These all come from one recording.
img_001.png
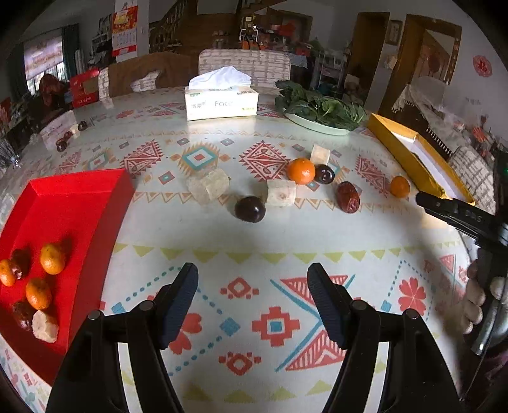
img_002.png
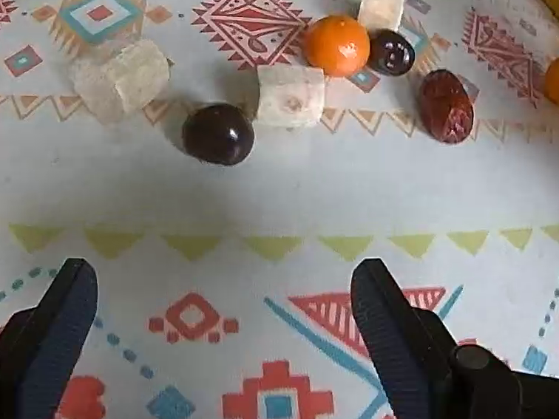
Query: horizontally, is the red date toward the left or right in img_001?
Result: right
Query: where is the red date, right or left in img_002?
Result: right
